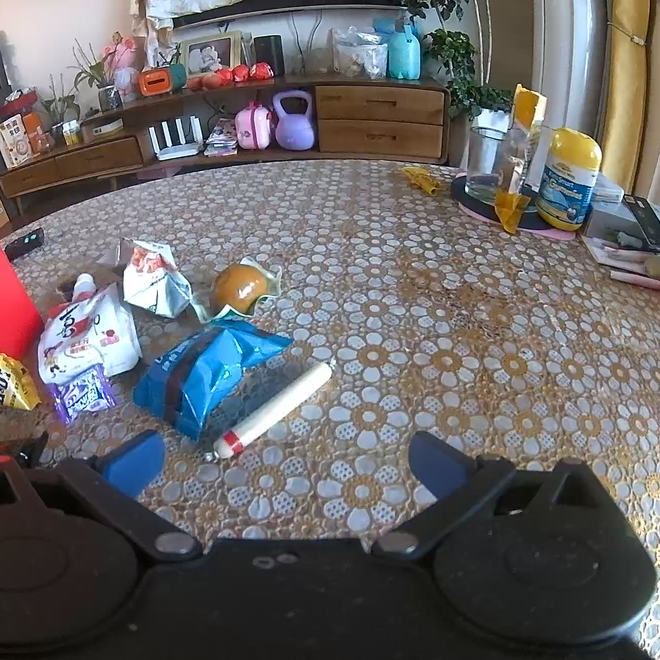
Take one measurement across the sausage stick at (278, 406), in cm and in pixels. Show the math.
Actual size ≈ 8.1 cm
Edges: (216, 455), (330, 367)
Size in the image = sqrt((330 - 216)^2 + (455 - 367)^2) = 144 px
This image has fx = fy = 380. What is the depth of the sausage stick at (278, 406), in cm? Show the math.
Depth = focal length * actual size / size in the image = 380 * 8.1 / 144 = 21.4 cm
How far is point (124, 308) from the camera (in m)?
0.243
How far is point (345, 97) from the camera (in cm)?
121.4
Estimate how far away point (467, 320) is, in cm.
25.0
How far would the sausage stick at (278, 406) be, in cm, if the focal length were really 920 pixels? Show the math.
Depth = focal length * actual size / size in the image = 920 * 8.1 / 144 = 51.8 cm
